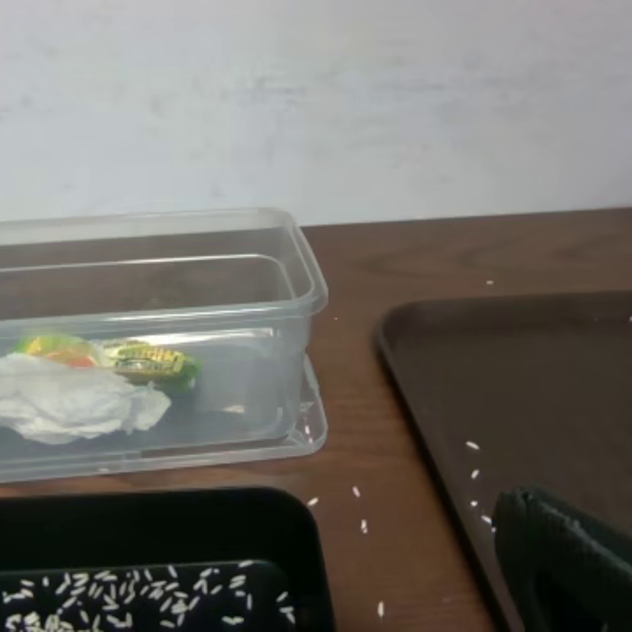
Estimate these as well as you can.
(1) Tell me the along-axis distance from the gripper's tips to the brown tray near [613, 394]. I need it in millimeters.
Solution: 234 millimeters.
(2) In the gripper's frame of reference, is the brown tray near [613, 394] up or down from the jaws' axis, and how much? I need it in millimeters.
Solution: Down 131 millimeters.
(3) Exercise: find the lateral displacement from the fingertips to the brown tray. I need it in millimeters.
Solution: Right 244 millimeters.
